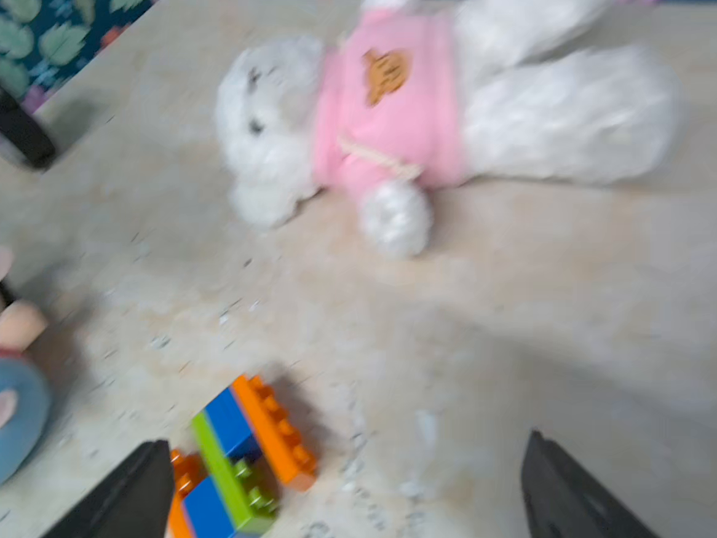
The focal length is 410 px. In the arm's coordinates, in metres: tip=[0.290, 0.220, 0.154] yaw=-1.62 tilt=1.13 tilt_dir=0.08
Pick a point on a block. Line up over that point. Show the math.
Block: pixel (237, 476)
Spot straight below the gripper: (418, 521)
Offset right in the picture ~ -0.084 m
Offset up in the picture ~ 0.016 m
Picture right, in the arm's axes = (cos(yaw), sin(yaw)) = (cos(-1.62), sin(-1.62)) = (-0.049, -0.999)
Picture up, in the arm's axes = (-sin(yaw), cos(yaw)) = (0.999, -0.049)
Move = offset right * picture right + offset up * picture up = -0.084 * (-0.049, -0.999) + 0.016 * (0.999, -0.049) = (0.020, 0.083) m
Goal = tip + move = (0.290, 0.220) + (0.020, 0.083) = (0.310, 0.303) m
Length of the move = sqrt(0.020**2 + 0.083**2) = 0.085 m
Already lined up (within 0.02 m)? 0.085 >= 0.02, so no
